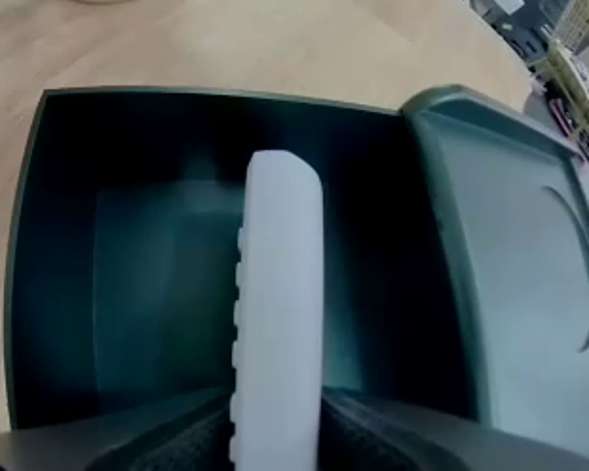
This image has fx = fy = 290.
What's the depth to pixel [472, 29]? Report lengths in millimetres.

approximately 362 millimetres

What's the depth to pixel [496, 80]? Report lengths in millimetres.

approximately 324 millimetres

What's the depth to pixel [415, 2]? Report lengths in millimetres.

approximately 311 millimetres

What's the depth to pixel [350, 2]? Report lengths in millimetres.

approximately 246 millimetres

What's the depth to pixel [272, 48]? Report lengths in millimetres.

approximately 186 millimetres

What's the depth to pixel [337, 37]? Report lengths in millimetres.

approximately 216 millimetres

